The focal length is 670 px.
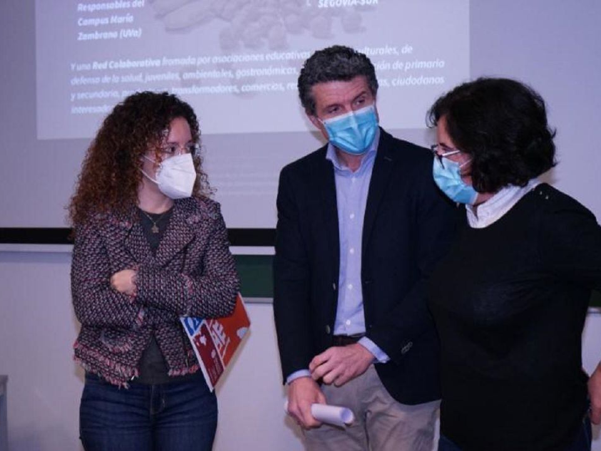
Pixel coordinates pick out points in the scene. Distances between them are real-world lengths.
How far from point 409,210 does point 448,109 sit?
0.35 meters

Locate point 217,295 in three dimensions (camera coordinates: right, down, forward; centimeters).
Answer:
(-25, 21, 201)

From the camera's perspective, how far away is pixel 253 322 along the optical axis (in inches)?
135

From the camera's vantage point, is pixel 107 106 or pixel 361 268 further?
pixel 107 106

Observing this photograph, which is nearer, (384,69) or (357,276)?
(357,276)

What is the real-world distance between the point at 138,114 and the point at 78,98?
1512 mm

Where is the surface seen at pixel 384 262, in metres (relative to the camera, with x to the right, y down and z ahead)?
(0.24, 0.11, 1.92)

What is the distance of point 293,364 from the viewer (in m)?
1.94

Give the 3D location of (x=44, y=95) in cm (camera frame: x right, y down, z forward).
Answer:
(-133, -67, 349)

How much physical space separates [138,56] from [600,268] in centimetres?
254

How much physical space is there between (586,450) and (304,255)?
36.7 inches

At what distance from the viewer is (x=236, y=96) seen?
10.6ft

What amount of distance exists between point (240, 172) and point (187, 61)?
60 cm

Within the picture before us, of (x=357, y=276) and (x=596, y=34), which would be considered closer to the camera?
(x=357, y=276)

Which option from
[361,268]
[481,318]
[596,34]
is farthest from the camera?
[596,34]

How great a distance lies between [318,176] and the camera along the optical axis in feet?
6.77

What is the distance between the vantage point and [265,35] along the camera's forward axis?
10.5 feet

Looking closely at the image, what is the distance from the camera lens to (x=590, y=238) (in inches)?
58.3

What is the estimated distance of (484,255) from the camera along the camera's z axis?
1637mm

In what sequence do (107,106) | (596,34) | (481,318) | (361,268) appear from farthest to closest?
(107,106), (596,34), (361,268), (481,318)

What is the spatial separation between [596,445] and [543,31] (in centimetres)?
190

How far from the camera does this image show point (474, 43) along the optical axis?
2975 mm

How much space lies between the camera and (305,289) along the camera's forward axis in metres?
2.05
